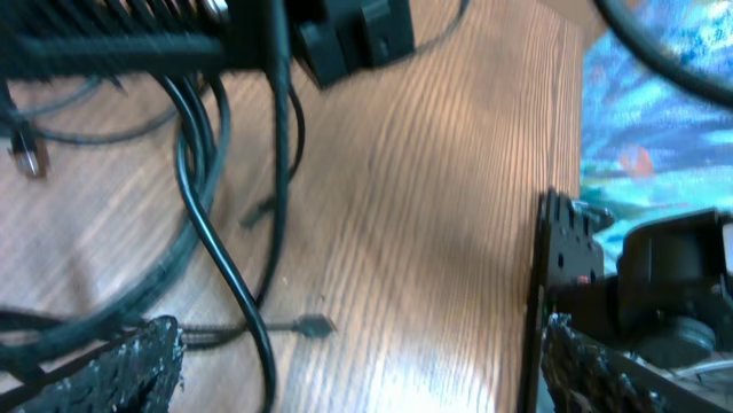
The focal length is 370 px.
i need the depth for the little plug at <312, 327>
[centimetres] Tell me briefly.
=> Roughly 28.6 cm.
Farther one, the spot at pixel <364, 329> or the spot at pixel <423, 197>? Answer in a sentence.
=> The spot at pixel <423, 197> is the farther one.
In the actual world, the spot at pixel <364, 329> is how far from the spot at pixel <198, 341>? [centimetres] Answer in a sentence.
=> They're about 12.3 cm apart.
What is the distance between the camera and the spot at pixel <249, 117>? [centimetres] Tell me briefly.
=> 34.3 cm from the camera.
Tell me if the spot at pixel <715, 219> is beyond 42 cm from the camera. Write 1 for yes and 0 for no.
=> 0
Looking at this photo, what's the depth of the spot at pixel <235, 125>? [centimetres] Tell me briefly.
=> Looks like 33.5 cm.
